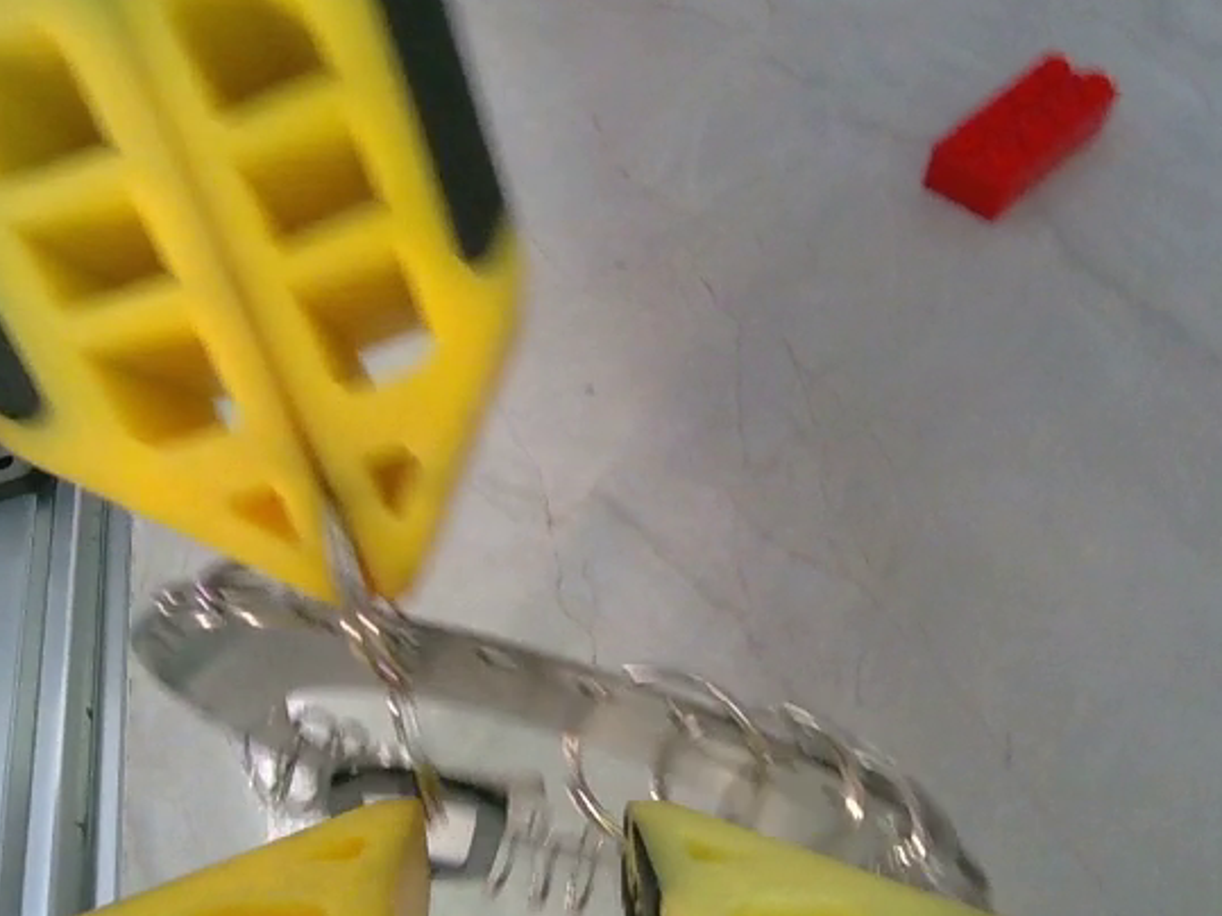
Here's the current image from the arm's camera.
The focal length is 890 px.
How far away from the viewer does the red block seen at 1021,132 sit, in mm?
316 mm
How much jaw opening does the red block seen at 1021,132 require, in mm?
36 mm
